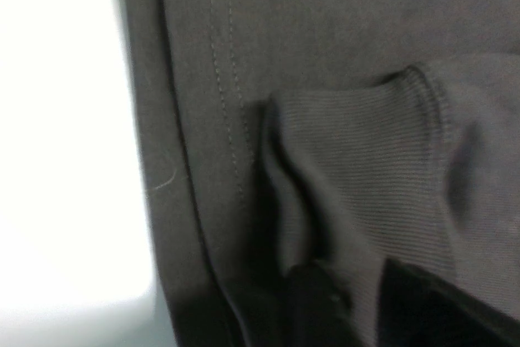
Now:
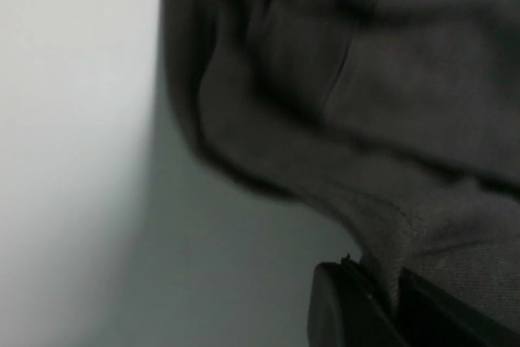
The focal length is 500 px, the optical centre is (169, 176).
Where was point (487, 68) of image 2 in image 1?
out of view
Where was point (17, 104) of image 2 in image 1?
out of view
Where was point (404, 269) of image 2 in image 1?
on the gripper
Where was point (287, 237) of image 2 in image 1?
out of view
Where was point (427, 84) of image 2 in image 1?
out of view
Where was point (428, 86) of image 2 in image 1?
out of view
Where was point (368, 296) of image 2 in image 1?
on the gripper
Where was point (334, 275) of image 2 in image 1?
on the gripper
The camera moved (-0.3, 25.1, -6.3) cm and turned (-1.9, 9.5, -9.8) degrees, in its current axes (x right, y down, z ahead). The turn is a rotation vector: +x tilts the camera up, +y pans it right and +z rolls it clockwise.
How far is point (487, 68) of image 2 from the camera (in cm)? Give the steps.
Same point in image 1: out of view, so can't triangulate
Depth ~ 20.7 cm
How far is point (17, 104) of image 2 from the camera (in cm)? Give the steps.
Same point in image 1: out of view, so can't triangulate
Depth ~ 20.0 cm
